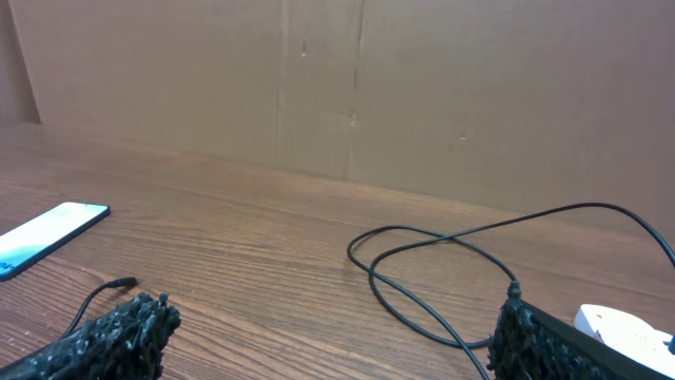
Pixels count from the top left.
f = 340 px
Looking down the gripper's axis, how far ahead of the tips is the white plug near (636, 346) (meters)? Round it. 0.12 meters
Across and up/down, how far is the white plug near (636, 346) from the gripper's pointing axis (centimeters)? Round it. 23 centimeters to the right, 15 centimeters down
